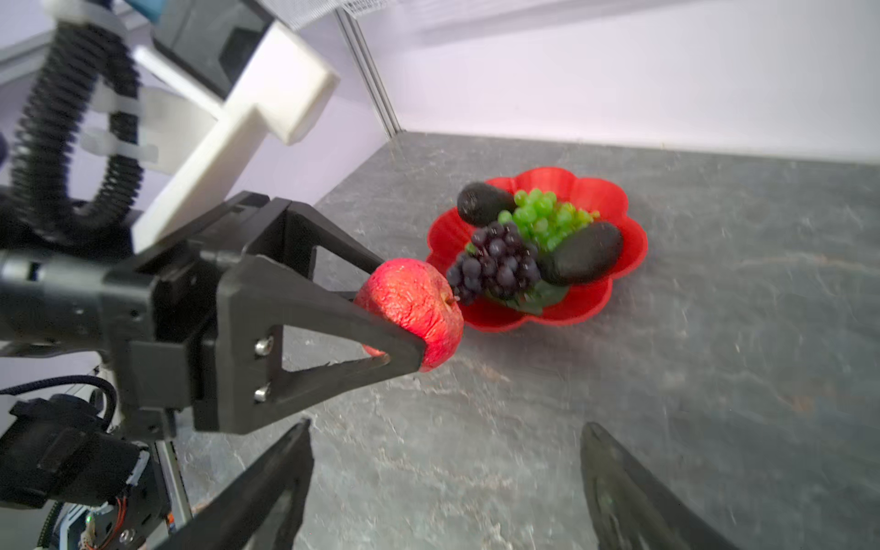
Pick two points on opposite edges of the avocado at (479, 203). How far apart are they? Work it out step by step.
Actual size ≈ 6.6 cm
Opposite edges: (459, 214), (504, 191)
Apparent size = √((504 − 459)² + (214 − 191)²) = 51 px
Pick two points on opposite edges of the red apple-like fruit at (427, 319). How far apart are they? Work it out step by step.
Actual size ≈ 4.8 cm
Opposite edges: (378, 268), (455, 349)
Apparent size = √((455 − 378)² + (349 − 268)²) = 112 px
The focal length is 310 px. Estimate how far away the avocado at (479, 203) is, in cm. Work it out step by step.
Depth = focal length × actual size ÷ apparent size = 310 × 6.6 ÷ 51 = 40.1 cm
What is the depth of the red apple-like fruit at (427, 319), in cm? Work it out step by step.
Depth = focal length × actual size ÷ apparent size = 310 × 4.8 ÷ 112 = 13.3 cm
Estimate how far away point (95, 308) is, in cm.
9.5
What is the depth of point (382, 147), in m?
0.81
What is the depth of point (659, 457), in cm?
23.8
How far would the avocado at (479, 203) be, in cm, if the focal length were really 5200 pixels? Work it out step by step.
Depth = focal length × actual size ÷ apparent size = 5200 × 6.6 ÷ 51 = 672.9 cm
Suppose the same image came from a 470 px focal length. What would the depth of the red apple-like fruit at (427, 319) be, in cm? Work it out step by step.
Depth = focal length × actual size ÷ apparent size = 470 × 4.8 ÷ 112 = 20.1 cm
